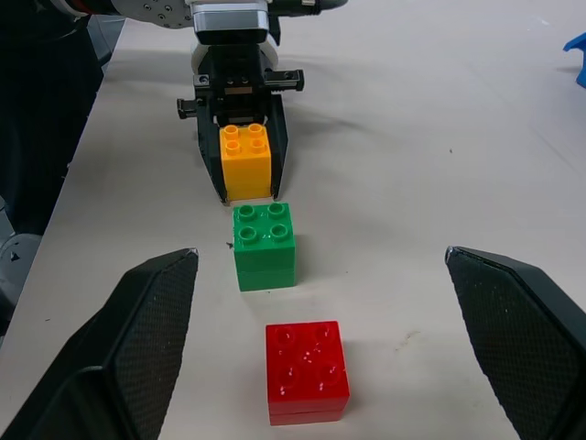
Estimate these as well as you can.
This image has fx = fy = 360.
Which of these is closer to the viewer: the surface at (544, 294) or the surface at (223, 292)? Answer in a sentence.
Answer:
Weighing the surface at (544, 294) against the surface at (223, 292) for camera distance, the nearer is the surface at (544, 294).
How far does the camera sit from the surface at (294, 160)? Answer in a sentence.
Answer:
Seen from the camera, the surface at (294, 160) lies at a depth of 27.0 centimeters.
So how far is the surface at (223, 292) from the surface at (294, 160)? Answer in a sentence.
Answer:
The real-world distance between the surface at (223, 292) and the surface at (294, 160) is approximately 11.8 centimeters.
